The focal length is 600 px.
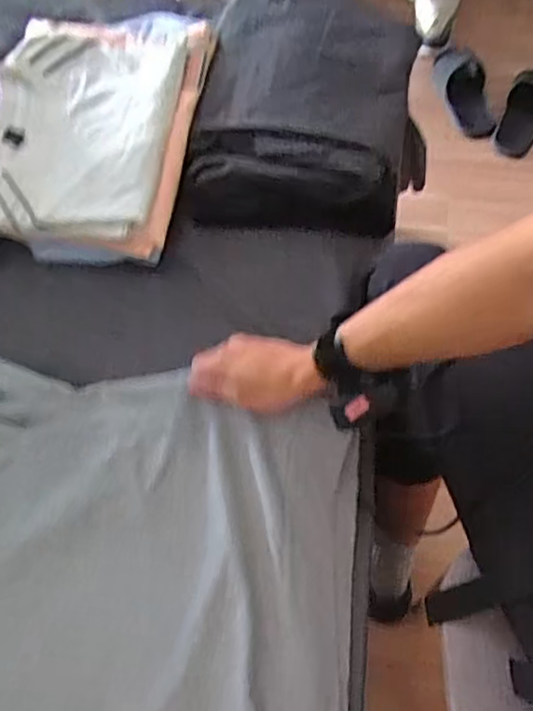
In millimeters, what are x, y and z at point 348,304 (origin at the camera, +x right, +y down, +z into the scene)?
(93, -52, 689)

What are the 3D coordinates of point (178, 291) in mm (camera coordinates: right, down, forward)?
(-103, -69, 759)

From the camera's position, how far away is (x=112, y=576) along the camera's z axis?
22.95 inches

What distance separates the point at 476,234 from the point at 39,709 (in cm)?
119.6

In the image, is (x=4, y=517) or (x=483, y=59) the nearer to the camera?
(x=4, y=517)

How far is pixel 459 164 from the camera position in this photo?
1.408 meters

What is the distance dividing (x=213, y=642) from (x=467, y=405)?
1.098 feet

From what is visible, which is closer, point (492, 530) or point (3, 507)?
point (492, 530)

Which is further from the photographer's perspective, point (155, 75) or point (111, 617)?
point (155, 75)

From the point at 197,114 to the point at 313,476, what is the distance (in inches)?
19.67

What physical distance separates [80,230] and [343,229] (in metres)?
0.316

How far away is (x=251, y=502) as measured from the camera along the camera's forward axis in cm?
58.0

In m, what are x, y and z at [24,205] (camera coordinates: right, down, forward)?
(-0.280, -0.165, 0.784)

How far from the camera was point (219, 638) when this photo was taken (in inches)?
21.05

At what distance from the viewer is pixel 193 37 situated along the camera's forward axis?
2.966ft

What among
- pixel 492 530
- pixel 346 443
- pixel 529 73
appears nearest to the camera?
pixel 492 530

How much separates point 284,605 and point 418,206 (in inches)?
40.26

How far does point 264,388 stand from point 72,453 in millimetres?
226

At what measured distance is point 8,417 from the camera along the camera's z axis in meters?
0.679

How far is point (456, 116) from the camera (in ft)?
4.811

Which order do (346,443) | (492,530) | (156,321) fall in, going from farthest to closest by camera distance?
(156,321) → (346,443) → (492,530)

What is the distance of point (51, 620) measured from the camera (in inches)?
22.52

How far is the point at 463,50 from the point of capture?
1510 mm
